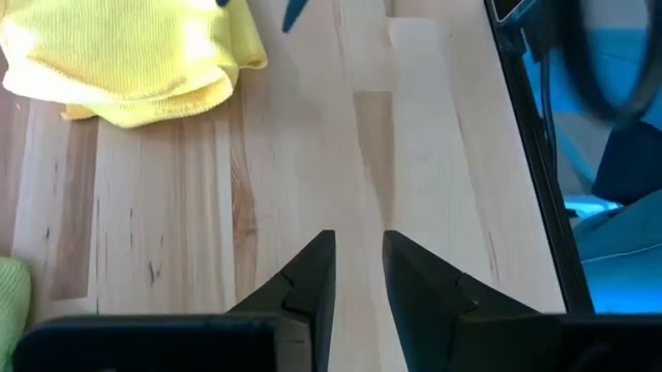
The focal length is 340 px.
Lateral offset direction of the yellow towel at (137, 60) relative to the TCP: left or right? left
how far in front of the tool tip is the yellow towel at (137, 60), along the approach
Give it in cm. approximately 14.8cm
